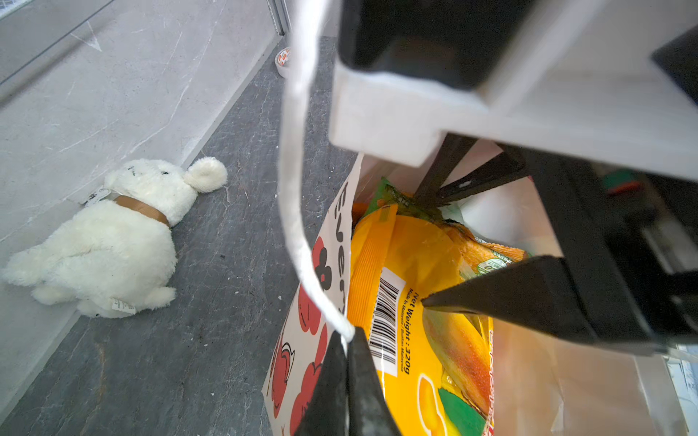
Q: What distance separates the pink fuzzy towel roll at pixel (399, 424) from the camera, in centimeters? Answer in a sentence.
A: No pink fuzzy towel roll in view, so I can't say.
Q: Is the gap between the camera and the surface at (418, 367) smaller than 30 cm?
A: Yes
